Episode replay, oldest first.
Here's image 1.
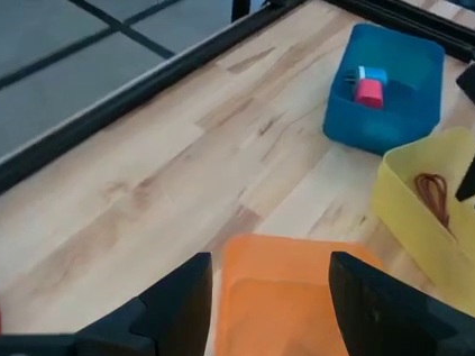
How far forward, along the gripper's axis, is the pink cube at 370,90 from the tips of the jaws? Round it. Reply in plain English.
16 inches from the fingertips.
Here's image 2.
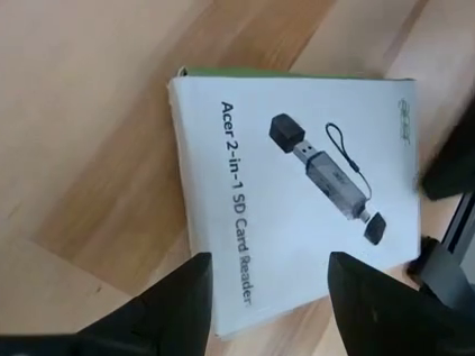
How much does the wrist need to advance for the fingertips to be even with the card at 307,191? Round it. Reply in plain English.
Around 1 inch forward.
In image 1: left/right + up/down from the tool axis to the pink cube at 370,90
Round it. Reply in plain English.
Move 6 inches to the right and 1 inch up to align with the pink cube at 370,90.
